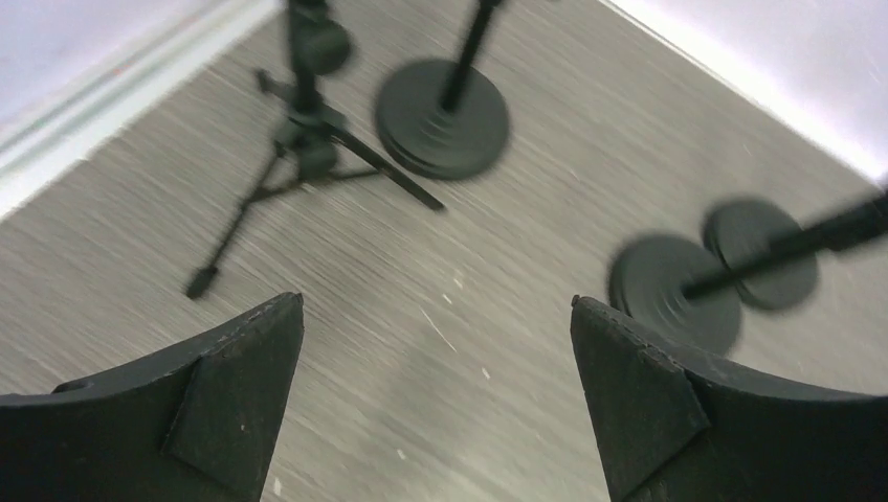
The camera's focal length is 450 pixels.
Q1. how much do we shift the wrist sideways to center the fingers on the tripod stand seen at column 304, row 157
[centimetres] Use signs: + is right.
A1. -7

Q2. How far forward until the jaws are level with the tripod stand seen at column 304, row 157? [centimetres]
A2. 11

